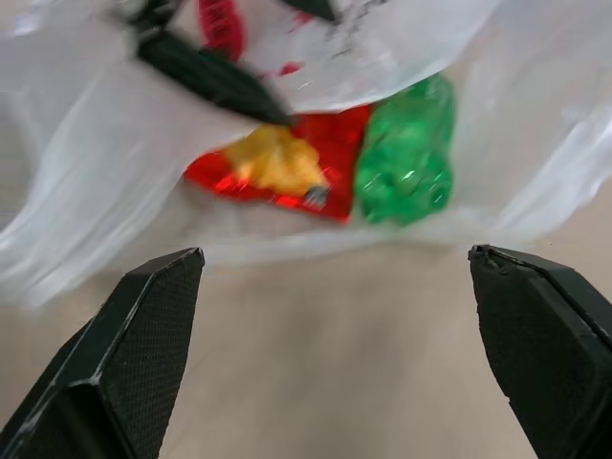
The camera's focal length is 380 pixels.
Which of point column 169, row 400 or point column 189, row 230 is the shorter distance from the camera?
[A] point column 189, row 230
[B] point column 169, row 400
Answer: [B]
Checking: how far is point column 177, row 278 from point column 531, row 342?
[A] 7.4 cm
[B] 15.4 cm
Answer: [A]
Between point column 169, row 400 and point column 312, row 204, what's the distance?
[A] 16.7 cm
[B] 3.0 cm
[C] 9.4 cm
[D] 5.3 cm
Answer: [A]
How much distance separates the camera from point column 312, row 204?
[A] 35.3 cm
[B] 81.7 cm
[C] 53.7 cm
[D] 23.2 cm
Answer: [D]
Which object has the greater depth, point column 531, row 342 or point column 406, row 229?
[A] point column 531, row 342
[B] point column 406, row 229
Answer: [B]
